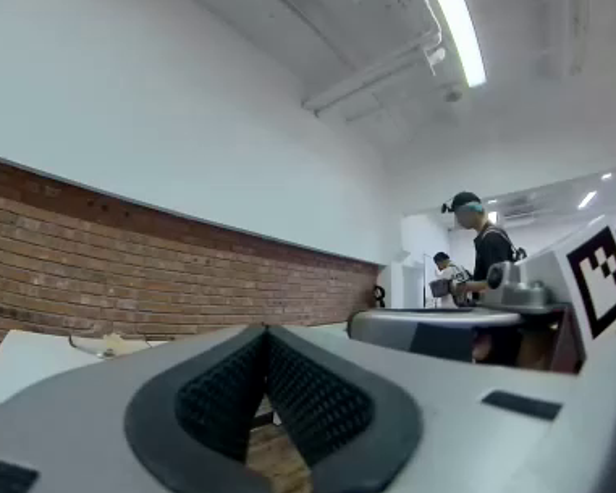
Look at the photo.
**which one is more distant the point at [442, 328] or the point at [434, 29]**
The point at [434, 29]

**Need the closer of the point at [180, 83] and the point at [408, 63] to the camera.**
The point at [180, 83]

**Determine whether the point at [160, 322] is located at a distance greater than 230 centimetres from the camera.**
No

